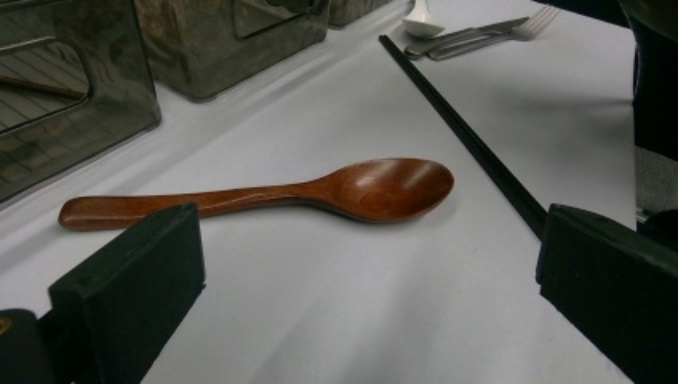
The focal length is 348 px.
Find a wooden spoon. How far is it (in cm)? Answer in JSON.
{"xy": [264, 194], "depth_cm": 16.8}
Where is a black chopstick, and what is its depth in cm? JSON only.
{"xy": [464, 126], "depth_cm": 24.4}
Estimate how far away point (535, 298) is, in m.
0.16
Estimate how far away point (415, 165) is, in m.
0.19
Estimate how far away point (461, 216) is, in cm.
19.0
